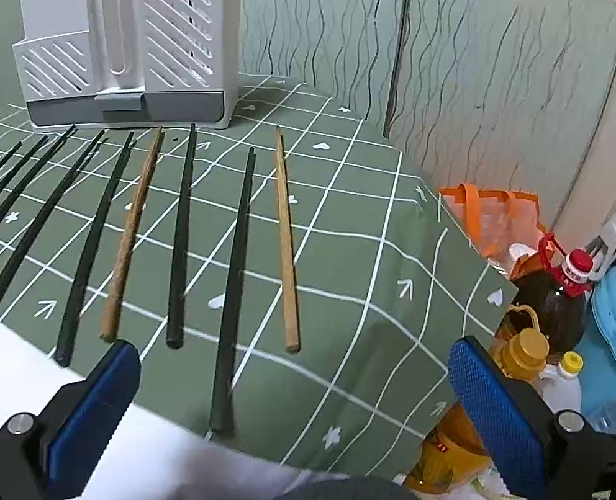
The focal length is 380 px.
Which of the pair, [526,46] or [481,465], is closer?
[481,465]

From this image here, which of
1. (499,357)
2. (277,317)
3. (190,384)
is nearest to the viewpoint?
(190,384)

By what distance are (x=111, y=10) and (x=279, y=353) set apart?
32.4cm

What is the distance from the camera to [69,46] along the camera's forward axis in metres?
0.277

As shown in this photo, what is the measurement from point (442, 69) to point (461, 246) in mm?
491

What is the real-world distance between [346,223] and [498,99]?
0.561m

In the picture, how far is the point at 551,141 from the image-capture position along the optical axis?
0.633 m

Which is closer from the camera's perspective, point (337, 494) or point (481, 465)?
point (337, 494)

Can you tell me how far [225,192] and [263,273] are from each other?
0.085 metres

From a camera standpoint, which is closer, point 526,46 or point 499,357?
point 499,357

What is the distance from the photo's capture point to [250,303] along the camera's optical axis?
201 millimetres

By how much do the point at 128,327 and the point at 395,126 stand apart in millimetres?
667

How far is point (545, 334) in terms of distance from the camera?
0.477 m

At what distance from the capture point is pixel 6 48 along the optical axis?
61.6 cm

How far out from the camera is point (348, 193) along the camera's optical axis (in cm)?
28.0

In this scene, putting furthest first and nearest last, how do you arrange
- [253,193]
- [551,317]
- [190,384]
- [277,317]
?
[551,317] > [253,193] > [277,317] > [190,384]

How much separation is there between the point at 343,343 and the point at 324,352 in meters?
0.012

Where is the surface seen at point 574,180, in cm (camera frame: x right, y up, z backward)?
(57.2, 14.3, -66.3)

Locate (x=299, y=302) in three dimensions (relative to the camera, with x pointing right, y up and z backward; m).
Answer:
(-0.004, -0.028, -0.204)

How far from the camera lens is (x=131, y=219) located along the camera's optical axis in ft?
0.761

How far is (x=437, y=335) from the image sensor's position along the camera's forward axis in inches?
9.37

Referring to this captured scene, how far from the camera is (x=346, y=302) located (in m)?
0.207

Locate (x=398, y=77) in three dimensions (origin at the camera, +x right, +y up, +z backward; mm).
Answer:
(174, 324, -653)
